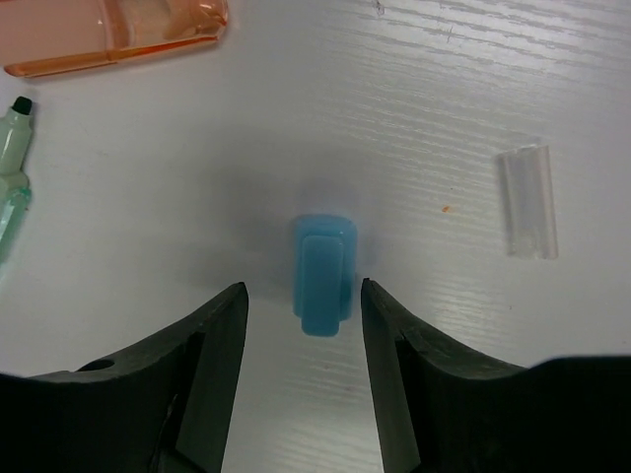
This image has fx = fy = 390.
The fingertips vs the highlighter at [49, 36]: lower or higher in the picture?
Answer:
lower
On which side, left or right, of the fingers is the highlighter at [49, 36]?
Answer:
left
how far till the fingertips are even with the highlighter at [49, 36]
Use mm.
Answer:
56
